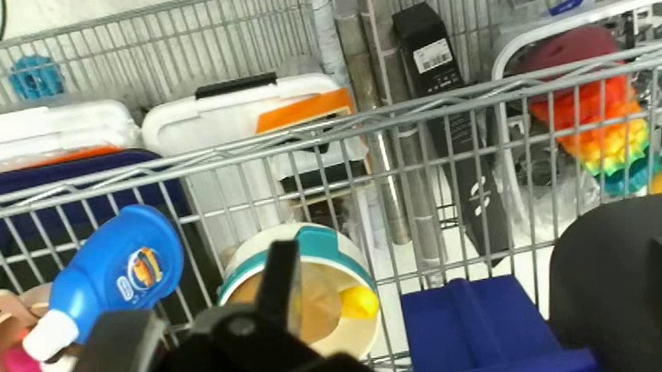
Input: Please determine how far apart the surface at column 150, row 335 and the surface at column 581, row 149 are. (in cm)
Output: 90.2 cm
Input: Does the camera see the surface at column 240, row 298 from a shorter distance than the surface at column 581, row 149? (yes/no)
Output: yes
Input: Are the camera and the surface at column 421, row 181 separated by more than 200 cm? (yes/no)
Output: no
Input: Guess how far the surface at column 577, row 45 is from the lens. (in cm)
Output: 88.5 cm
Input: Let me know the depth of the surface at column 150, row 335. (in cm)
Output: 11.1 cm
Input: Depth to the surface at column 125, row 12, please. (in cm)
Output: 103.6 cm
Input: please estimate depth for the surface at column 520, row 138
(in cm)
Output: 101.7 cm
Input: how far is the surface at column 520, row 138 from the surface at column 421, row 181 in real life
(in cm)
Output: 19.4 cm
